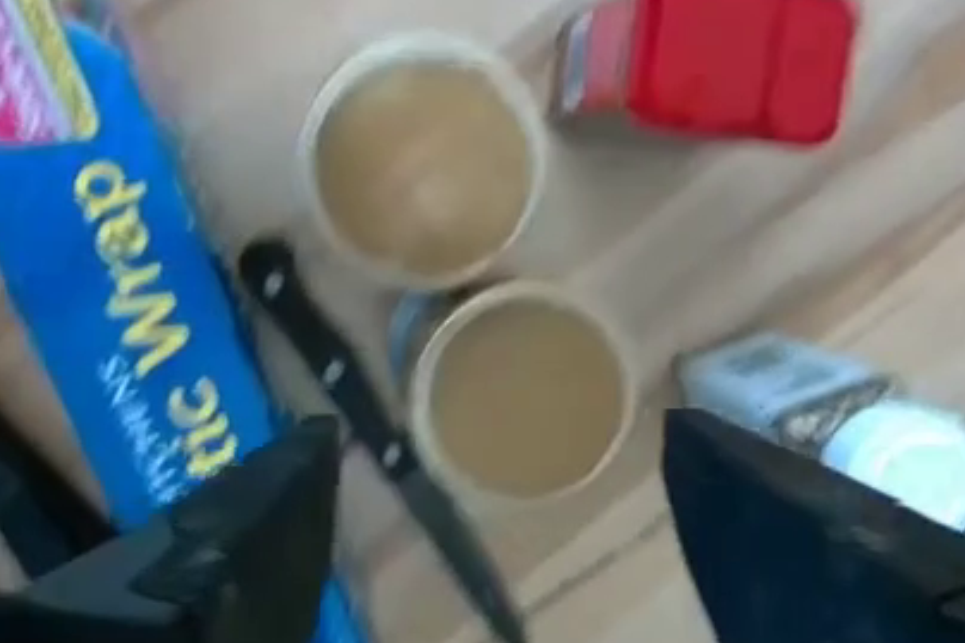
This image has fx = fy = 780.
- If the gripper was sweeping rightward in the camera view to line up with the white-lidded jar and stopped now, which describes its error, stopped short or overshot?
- stopped short
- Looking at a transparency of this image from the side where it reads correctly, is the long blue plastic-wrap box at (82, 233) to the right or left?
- left
